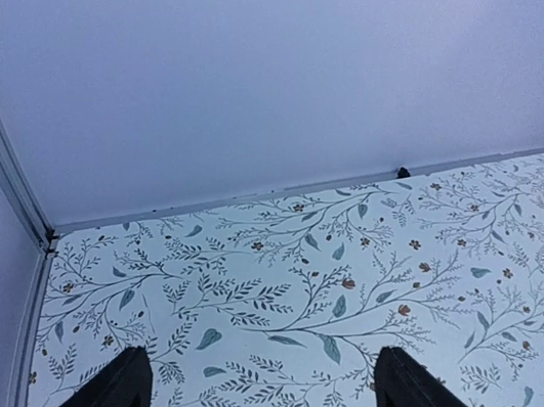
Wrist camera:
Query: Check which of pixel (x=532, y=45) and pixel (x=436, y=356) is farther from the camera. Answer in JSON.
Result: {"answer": "pixel (x=532, y=45)"}
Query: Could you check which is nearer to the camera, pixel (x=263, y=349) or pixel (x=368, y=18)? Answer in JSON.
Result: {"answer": "pixel (x=263, y=349)"}
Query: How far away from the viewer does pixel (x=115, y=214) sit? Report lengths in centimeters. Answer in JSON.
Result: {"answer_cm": 51.6}
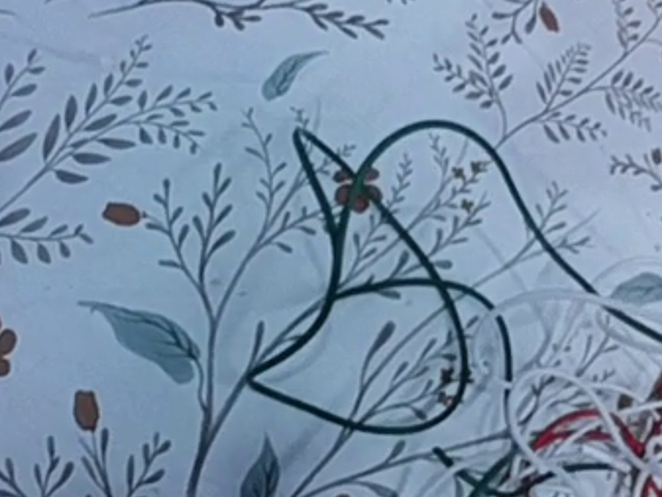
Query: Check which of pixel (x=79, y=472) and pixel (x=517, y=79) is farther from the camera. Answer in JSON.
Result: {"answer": "pixel (x=517, y=79)"}
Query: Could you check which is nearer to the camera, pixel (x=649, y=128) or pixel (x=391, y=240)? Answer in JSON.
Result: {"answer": "pixel (x=391, y=240)"}
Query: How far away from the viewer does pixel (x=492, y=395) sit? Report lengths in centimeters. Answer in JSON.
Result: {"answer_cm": 17.1}
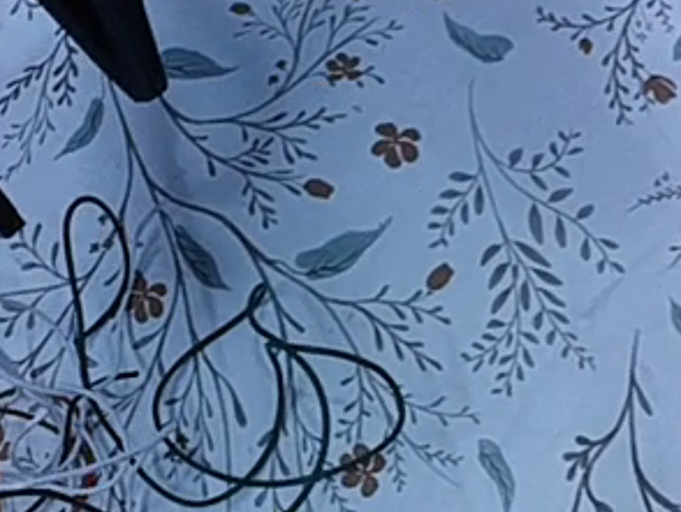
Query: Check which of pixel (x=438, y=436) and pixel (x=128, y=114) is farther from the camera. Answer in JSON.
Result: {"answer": "pixel (x=128, y=114)"}
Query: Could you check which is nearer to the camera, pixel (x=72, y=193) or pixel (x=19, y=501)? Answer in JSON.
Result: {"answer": "pixel (x=19, y=501)"}
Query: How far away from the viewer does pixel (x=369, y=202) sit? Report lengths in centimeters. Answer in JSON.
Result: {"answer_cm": 25.1}
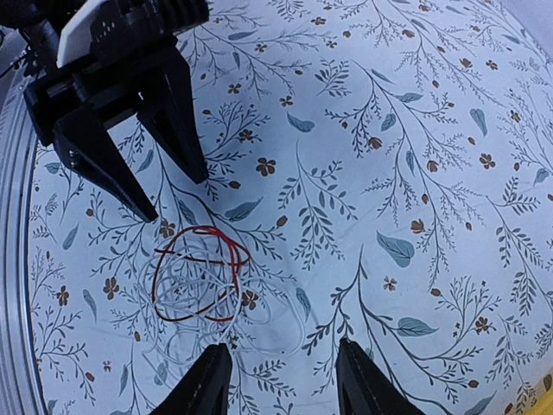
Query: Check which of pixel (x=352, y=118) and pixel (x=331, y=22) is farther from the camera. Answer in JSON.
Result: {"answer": "pixel (x=331, y=22)"}
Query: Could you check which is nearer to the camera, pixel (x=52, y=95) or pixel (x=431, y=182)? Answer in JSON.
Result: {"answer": "pixel (x=52, y=95)"}
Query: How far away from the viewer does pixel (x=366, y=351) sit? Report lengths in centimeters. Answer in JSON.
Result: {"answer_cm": 18.4}
